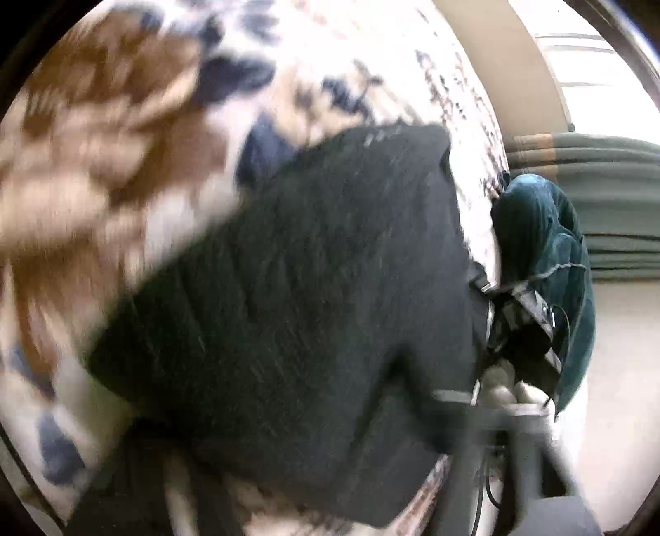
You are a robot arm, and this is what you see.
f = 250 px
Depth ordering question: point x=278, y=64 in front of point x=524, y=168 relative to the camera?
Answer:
yep
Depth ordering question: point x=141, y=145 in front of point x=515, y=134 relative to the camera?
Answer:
yep
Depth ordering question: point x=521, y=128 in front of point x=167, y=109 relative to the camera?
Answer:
nope
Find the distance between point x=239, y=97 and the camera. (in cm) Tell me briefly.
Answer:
Close to 10.4 centimetres.
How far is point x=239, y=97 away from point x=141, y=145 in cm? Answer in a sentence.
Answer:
My estimate is 6.0 centimetres.
